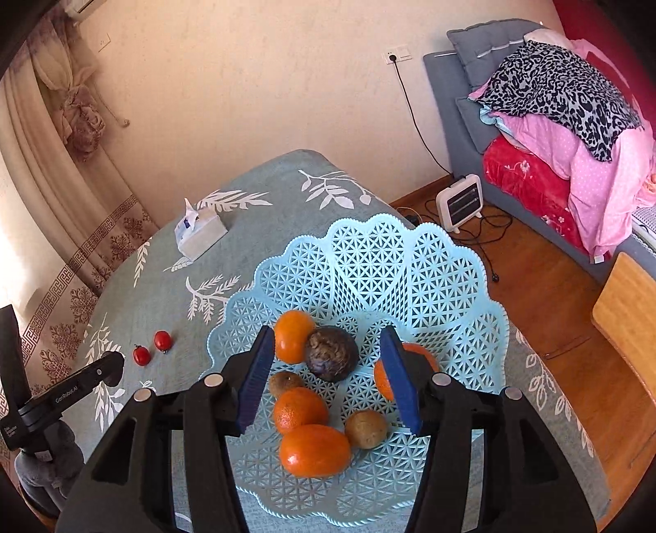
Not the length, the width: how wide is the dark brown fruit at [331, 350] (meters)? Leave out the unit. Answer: 0.038
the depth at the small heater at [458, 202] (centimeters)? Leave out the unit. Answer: 110.9
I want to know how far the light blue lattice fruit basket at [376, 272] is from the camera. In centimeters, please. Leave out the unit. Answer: 20.5
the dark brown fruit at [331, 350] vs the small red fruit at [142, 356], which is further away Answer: small red fruit
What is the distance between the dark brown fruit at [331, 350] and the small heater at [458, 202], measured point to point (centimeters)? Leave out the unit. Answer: 121.6
